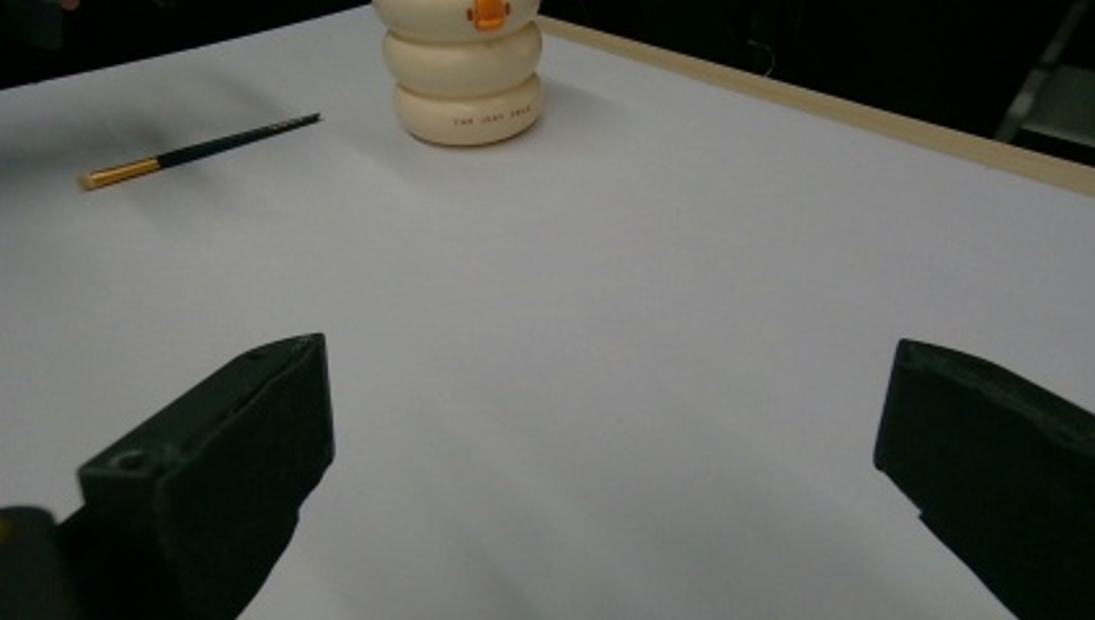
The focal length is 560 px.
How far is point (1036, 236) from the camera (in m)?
0.28
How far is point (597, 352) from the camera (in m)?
0.23
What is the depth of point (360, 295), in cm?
26.6
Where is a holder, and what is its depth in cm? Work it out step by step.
Location: (468, 68)
Edges: (391, 73), (535, 73)
Size in the image = 535 - 391 = 144 px
Physical size ≈ 9.1 cm
Distance = focal length × physical size / size in the image = 560 × 9.1 / 144 = 35.4 cm
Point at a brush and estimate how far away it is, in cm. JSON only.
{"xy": [194, 153], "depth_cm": 37.1}
